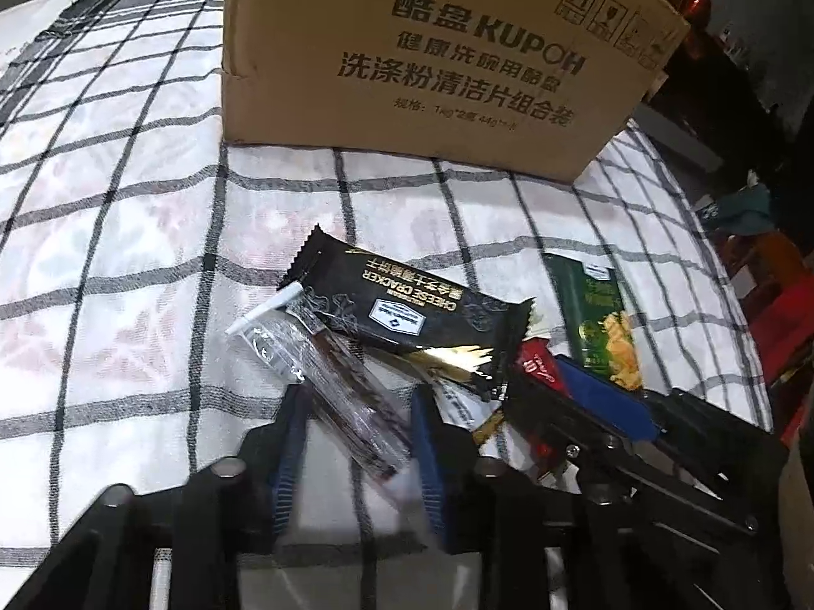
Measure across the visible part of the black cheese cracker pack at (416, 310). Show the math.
Physical size ≈ 9.0 cm
Opposite edges: (294, 259), (516, 352)
Apparent size = √((516 − 294)² + (352 − 259)²) = 241 px
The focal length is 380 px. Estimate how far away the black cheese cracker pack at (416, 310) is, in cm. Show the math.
Depth = focal length × physical size / apparent size = 380 × 9.0 / 241 = 14.2 cm
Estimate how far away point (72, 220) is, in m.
0.14
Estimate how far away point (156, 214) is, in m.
0.15
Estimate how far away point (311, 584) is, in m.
0.10
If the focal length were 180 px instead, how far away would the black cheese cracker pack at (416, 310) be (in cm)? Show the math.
Depth = focal length × physical size / apparent size = 180 × 9.0 / 241 = 6.7 cm
